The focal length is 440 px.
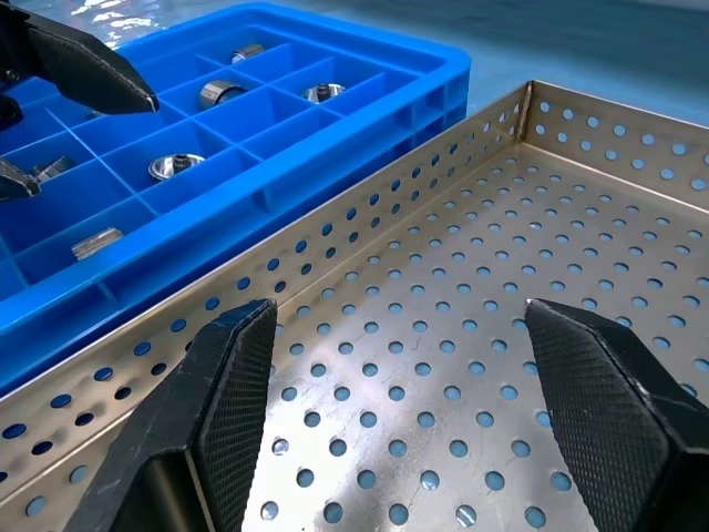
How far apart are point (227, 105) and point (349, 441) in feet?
0.695

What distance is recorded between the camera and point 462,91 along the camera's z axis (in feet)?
0.789

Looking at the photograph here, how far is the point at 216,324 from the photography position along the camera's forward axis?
8.3 cm

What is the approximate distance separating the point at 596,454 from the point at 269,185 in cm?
14.5

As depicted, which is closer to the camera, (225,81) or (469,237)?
(469,237)

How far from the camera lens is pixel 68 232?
0.624ft

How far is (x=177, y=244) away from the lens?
0.170m

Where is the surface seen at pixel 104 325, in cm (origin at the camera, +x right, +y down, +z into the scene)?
(-8.7, 2.1, 15.5)

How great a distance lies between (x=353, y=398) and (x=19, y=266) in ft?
0.496

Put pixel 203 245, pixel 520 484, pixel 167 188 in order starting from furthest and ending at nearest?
pixel 167 188 → pixel 203 245 → pixel 520 484

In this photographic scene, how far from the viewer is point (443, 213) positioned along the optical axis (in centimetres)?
23.6

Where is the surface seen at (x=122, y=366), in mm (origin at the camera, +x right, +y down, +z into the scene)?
(-83, 36, 160)

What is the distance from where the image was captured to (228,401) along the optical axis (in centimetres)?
6.9

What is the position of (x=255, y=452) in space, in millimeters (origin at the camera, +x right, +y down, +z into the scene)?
(-17, 34, 80)

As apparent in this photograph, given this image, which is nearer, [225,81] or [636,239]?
[636,239]

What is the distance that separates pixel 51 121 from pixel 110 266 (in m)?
0.209

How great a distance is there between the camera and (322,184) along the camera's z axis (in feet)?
0.659

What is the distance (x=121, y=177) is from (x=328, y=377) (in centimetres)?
16.7

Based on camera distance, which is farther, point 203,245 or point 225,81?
point 225,81

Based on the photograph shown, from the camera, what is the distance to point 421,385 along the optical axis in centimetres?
16.7

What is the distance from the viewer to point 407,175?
0.219m

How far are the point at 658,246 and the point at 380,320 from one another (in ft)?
0.456

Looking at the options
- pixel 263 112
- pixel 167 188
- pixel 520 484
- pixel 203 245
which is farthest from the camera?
pixel 263 112
